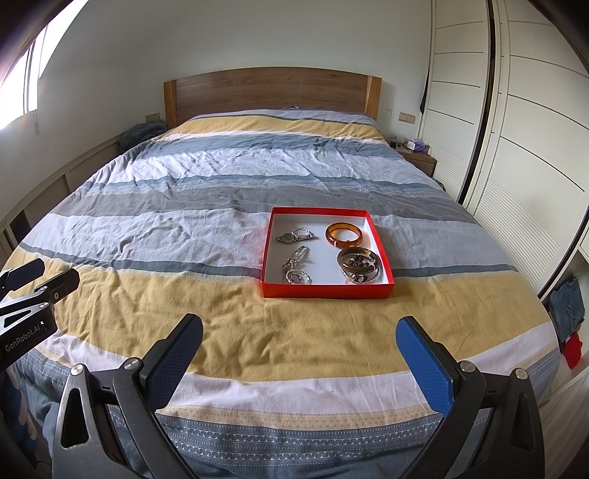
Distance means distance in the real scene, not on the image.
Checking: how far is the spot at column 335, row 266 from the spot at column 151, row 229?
413 millimeters
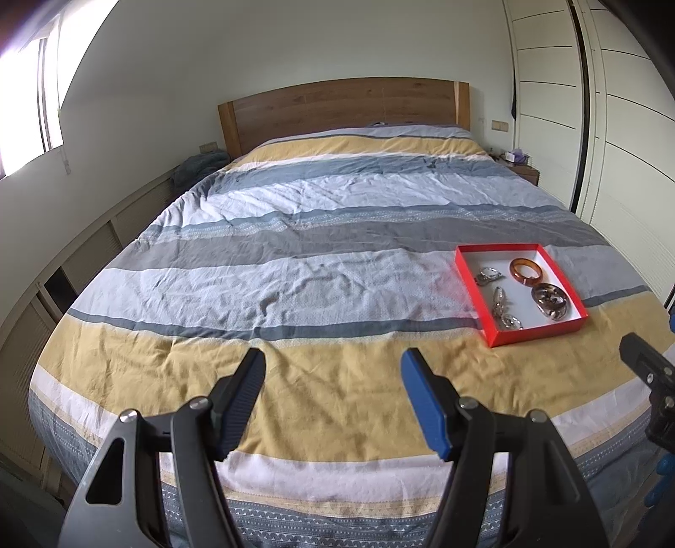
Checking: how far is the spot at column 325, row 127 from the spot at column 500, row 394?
1848 millimeters
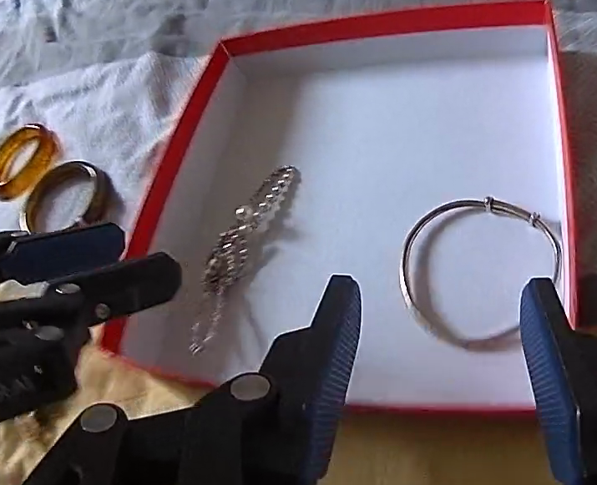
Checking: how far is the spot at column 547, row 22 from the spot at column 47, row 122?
404 millimeters
